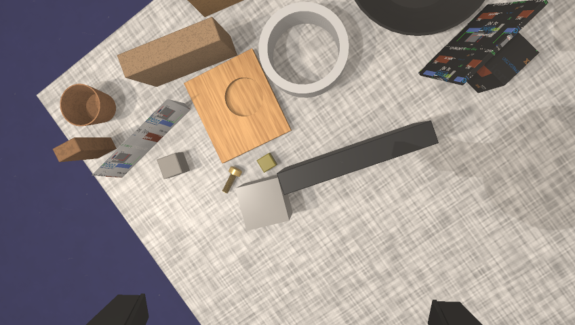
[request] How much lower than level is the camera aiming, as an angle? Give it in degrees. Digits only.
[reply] 84
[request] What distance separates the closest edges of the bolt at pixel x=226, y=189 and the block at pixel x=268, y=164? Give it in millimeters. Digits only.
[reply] 23
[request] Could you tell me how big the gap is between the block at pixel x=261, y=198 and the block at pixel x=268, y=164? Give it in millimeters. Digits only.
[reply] 7
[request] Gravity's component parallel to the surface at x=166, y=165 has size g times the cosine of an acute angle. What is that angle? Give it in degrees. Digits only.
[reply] 90
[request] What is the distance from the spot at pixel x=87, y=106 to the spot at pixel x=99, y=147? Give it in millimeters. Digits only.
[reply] 67
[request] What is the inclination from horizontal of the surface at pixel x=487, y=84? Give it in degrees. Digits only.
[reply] 90
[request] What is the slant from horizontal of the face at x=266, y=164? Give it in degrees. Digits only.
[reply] 0
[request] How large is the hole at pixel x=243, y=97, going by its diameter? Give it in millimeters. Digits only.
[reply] 45
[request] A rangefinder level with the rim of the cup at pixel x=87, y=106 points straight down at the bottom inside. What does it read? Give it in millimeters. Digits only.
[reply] 40
